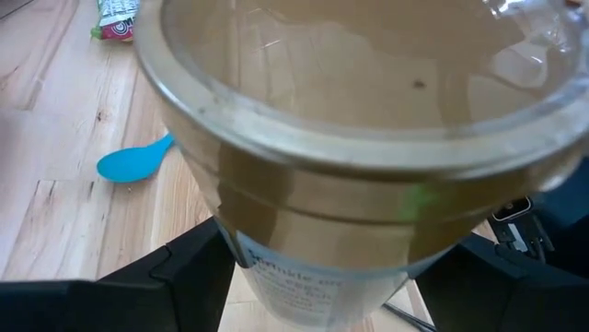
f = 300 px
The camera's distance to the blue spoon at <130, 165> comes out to 25.2 centimetres.
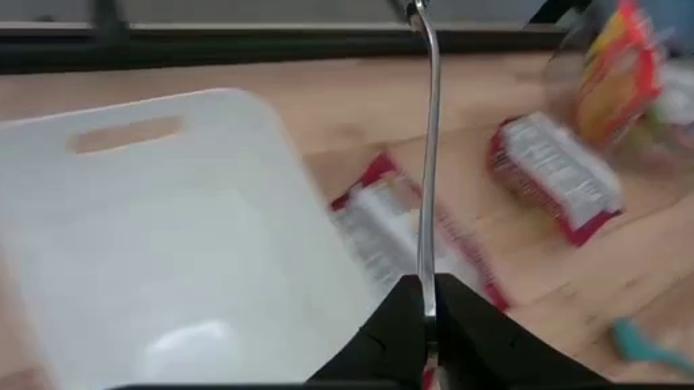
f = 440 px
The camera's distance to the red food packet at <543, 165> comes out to 38.6 centimetres.
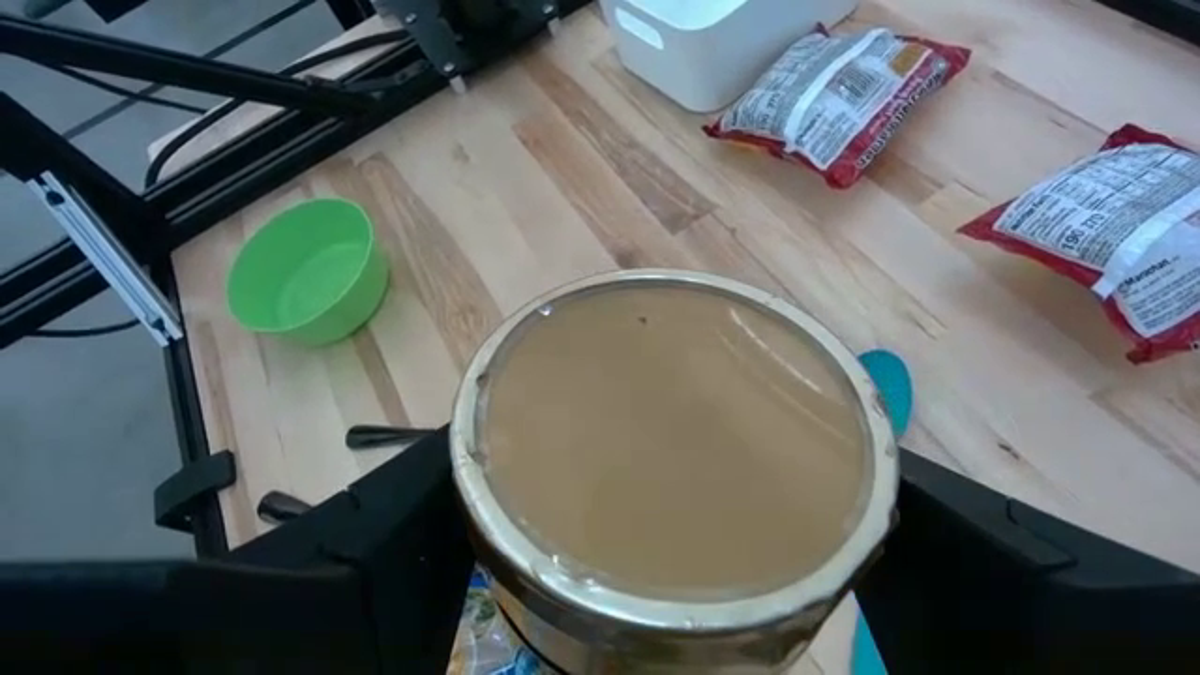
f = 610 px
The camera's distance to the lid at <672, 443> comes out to 8.1 centimetres.
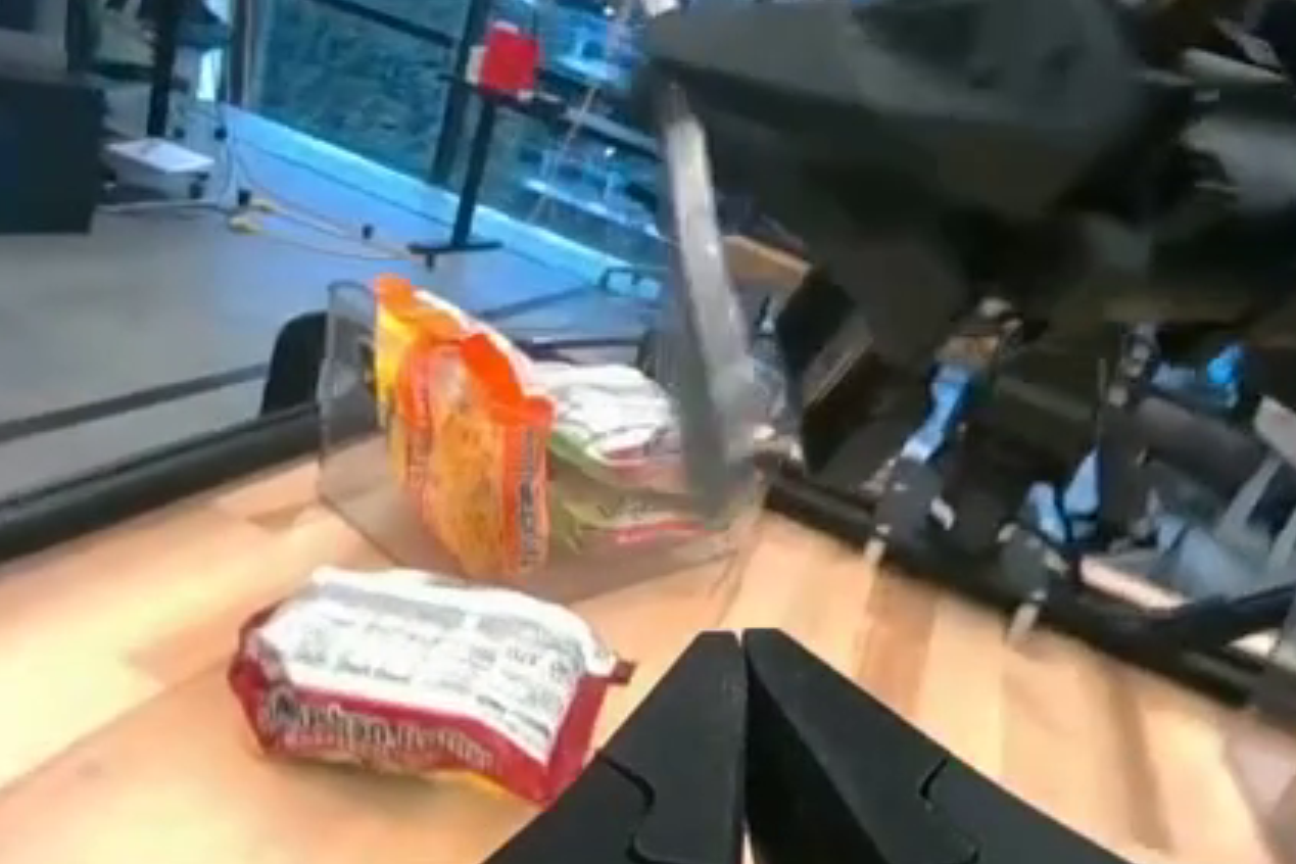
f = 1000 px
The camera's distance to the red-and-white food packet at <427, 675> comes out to 32.5 centimetres.
